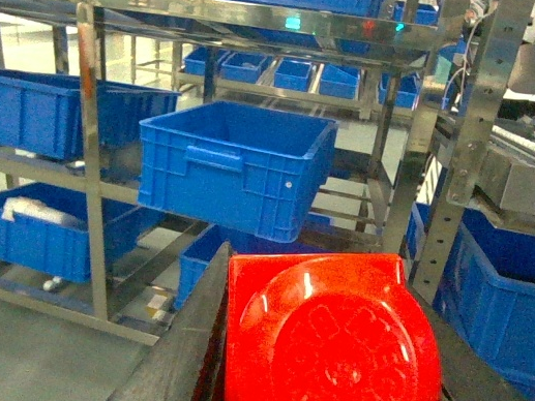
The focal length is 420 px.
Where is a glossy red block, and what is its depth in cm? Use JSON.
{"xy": [330, 330], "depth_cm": 6.3}
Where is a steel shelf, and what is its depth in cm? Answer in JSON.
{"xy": [89, 113], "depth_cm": 86.3}
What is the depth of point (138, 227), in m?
1.486
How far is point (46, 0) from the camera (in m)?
0.870
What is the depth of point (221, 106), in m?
1.136
